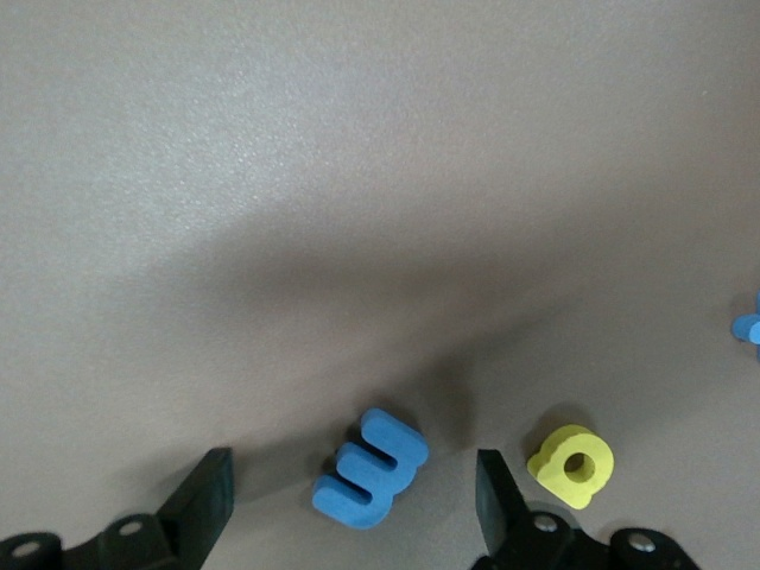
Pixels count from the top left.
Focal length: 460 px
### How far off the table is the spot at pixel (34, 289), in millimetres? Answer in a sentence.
Measured up from the table, the spot at pixel (34, 289) is at 0 mm.

